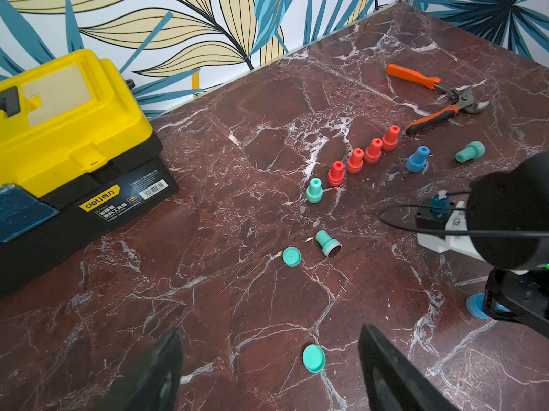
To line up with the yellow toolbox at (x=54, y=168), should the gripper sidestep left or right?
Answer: Left
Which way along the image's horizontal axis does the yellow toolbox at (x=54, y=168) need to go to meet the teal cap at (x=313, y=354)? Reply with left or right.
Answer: Right
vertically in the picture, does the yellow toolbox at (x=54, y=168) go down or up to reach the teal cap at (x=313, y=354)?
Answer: Down
